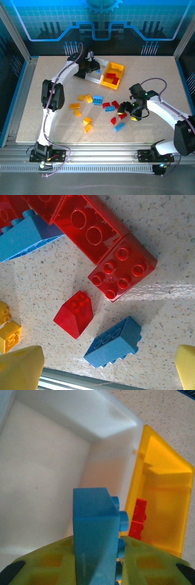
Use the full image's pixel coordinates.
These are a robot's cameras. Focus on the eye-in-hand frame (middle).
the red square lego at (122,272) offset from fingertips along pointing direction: 5 centimeters
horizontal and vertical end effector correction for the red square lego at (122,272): right 1 centimeter and up 3 centimeters
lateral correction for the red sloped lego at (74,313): left
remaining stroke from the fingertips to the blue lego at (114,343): 4 centimeters
